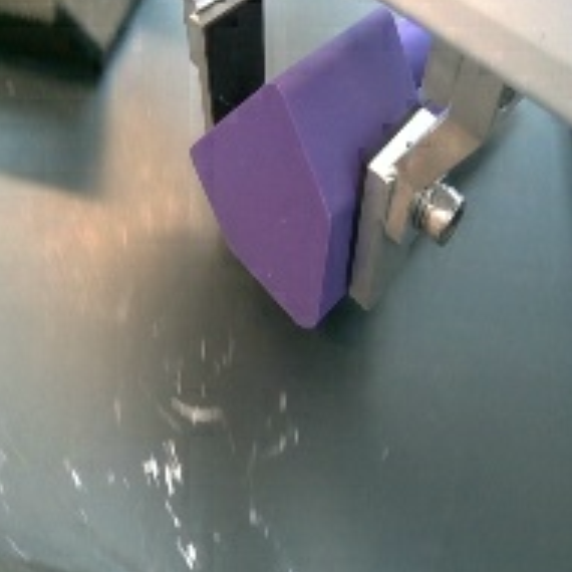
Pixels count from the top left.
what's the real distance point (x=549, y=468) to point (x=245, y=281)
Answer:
10.3 cm.
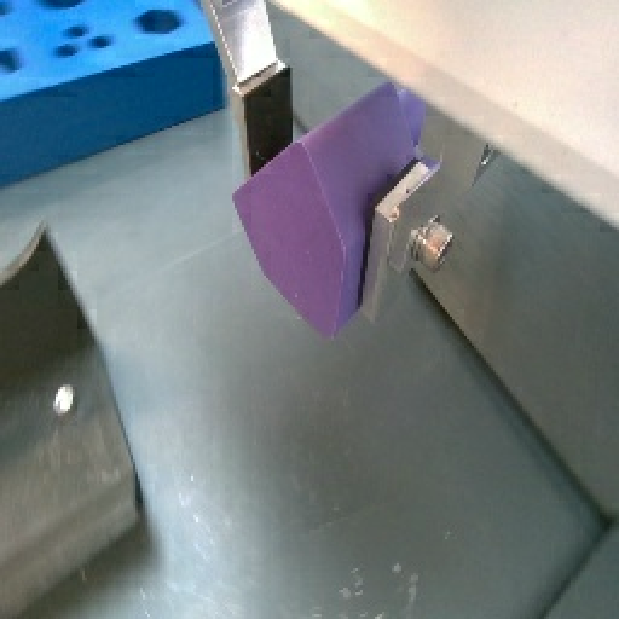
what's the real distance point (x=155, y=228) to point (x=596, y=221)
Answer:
28.6 cm.
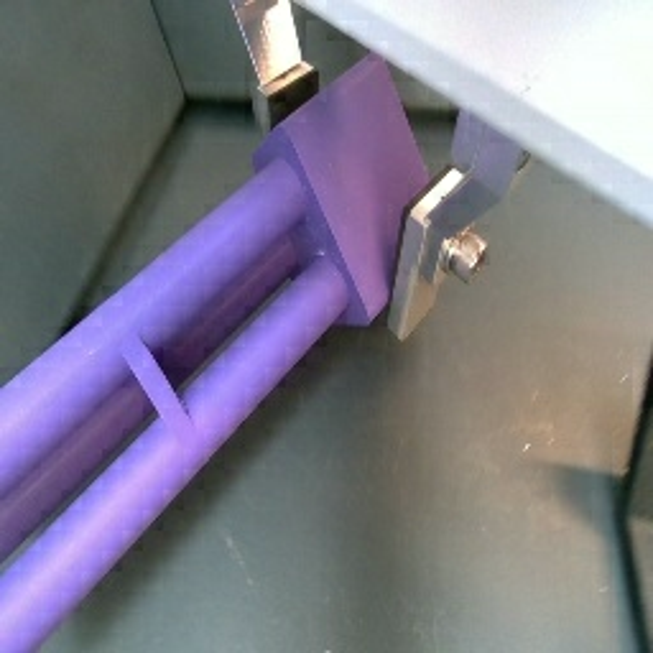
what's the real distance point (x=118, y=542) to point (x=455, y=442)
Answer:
10.6 cm.
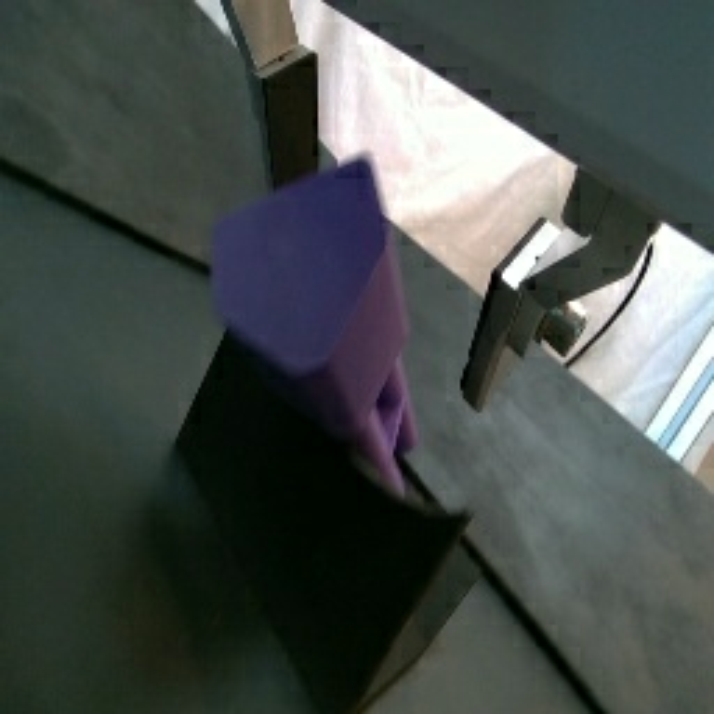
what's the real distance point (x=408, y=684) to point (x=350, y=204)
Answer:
15.5 cm.
